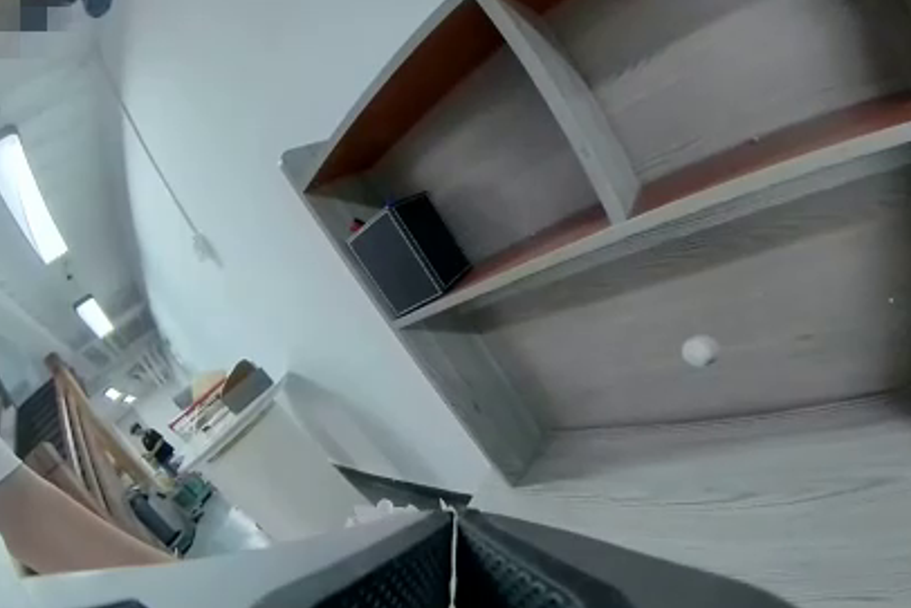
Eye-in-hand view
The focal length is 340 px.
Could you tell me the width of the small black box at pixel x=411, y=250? 10.8 centimetres
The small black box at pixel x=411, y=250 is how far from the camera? 36.2 centimetres
